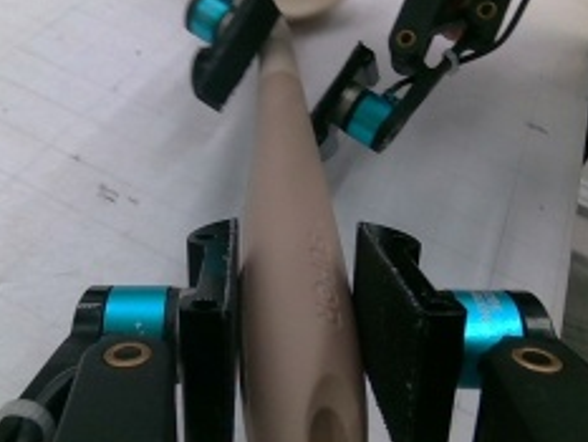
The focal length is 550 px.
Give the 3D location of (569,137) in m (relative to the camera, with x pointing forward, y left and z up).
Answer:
(0.270, -0.128, 0.039)

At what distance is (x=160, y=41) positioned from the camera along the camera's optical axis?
251 millimetres

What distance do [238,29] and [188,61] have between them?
7.8cm

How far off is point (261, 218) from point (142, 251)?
96mm

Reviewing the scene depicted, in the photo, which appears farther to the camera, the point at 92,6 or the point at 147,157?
the point at 92,6

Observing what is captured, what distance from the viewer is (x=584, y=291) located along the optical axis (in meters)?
0.29

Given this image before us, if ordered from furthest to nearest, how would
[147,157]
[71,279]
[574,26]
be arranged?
[574,26], [147,157], [71,279]

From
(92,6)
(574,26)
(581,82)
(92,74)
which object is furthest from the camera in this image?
(574,26)

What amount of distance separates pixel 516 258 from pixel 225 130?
0.405 feet

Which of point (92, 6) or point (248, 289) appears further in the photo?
point (92, 6)

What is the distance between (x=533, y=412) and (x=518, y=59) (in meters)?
0.28

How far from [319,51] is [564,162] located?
0.404 ft

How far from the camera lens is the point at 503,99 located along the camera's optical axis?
10.96 inches

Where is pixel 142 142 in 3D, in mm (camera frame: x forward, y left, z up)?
(210, 59, 30)

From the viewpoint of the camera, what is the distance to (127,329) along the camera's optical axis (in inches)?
2.88

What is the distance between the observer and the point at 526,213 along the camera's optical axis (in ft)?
0.76

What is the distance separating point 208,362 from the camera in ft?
0.23

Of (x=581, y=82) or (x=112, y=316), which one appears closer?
(x=112, y=316)

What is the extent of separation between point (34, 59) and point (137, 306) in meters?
0.19

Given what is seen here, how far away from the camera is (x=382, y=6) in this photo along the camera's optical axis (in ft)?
1.02

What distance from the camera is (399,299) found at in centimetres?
7.6

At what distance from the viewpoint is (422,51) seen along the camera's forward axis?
16.9 centimetres

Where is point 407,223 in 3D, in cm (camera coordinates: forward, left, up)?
(21.4, -4.3, -0.1)
